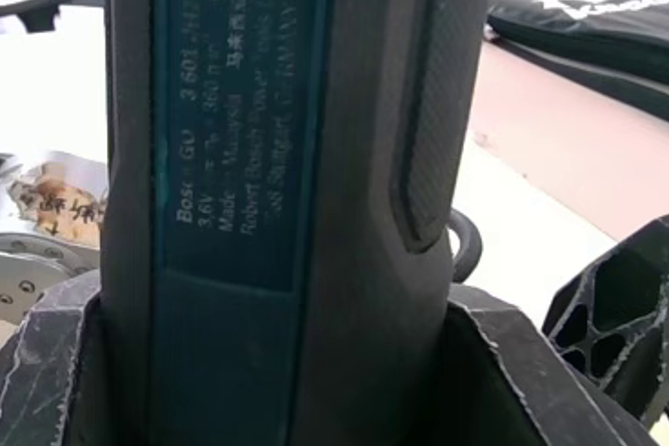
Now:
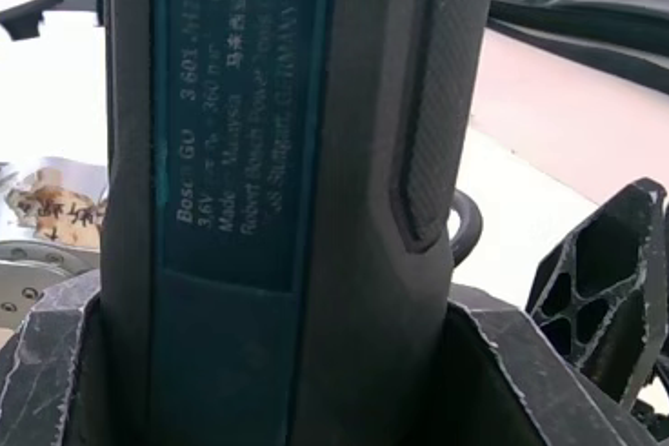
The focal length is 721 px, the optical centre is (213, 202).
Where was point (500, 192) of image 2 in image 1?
[513, 217]
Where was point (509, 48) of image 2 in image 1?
[526, 72]
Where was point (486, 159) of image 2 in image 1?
[496, 182]
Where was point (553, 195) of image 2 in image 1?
[568, 225]
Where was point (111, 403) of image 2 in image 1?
on the gripper
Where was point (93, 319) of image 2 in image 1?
on the gripper
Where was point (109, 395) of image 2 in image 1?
on the gripper
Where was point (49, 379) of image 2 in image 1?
on the gripper
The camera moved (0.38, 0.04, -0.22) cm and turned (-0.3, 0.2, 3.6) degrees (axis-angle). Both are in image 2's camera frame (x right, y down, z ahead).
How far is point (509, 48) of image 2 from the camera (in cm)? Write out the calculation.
In image 1: (526, 72)
Lens distortion: small
Without the rotation = (526, 72) rotated by (0.3, -0.2, -3.6) degrees = (514, 49)
Parallax in x = 514 - 509 = 5 px, too small to triangulate
Depth ≈ 61.6 cm
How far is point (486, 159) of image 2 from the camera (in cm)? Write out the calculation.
In image 1: (496, 182)
Lens distortion: small
Without the rotation = (496, 182) rotated by (0.3, -0.2, -3.6) degrees = (491, 161)
Parallax in x = 491 - 486 = 5 px, too small to triangulate
Depth ≈ 43.7 cm
